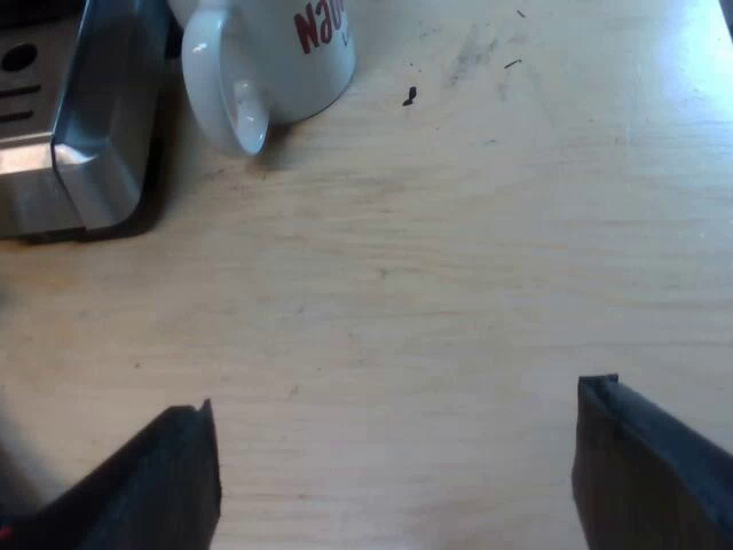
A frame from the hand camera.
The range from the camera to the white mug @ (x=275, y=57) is 330 millimetres.
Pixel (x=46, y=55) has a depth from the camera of 339 millimetres.
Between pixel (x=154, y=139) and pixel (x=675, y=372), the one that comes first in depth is pixel (x=675, y=372).
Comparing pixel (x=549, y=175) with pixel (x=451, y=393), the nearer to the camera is pixel (x=451, y=393).
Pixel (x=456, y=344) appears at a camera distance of 297 millimetres.
